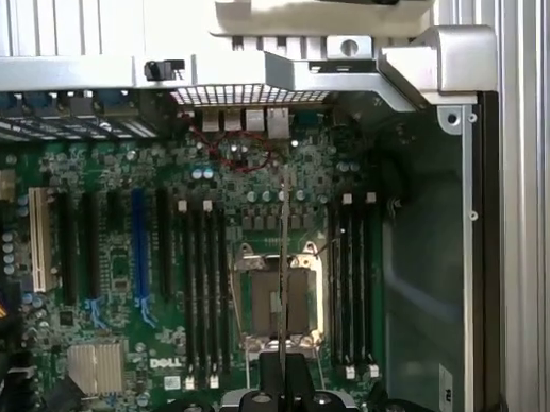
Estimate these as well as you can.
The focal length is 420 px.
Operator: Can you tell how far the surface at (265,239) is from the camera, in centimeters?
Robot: approximately 36.6 cm
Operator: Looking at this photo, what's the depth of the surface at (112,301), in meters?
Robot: approximately 0.354 m
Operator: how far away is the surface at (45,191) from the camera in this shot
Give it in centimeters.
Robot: approximately 33.6 cm
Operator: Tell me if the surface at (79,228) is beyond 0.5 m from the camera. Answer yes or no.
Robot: no
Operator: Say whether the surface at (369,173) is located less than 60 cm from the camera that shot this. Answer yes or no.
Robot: yes
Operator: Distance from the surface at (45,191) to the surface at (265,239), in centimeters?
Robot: approximately 18.9 cm
